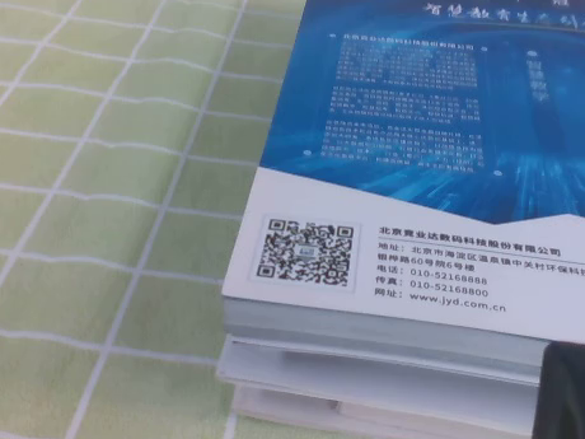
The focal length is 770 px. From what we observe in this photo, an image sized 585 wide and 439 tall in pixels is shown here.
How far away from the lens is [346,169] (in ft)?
0.860

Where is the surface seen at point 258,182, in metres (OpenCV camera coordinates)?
(-0.011, -0.012, 0.255)

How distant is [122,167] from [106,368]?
115mm

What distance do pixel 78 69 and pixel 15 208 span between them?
11.5 cm

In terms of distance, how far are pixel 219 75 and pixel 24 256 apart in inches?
6.28

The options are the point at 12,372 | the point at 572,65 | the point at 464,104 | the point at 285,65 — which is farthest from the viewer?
the point at 285,65

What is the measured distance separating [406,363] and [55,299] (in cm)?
13.6

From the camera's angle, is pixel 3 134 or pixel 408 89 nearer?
pixel 408 89

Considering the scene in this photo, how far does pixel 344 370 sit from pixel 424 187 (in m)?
0.066

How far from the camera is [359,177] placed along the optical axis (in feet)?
0.850

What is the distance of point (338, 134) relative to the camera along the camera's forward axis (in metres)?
0.278

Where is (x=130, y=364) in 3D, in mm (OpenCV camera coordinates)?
(-55, 50, 264)

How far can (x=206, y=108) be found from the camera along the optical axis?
390 millimetres

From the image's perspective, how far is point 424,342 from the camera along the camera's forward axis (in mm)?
218

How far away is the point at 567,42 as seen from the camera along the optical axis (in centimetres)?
33.9

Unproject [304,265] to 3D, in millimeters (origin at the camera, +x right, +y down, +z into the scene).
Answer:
(4, 14, 227)

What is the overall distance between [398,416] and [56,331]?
12.3 cm

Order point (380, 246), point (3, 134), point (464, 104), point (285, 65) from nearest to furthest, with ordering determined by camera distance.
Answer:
point (380, 246) → point (464, 104) → point (3, 134) → point (285, 65)

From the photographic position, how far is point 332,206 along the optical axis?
247 millimetres

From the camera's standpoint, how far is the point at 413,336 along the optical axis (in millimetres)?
217

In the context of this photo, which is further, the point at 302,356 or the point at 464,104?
the point at 464,104

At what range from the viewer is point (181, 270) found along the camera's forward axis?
0.300m

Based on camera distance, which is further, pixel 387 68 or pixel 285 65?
pixel 285 65
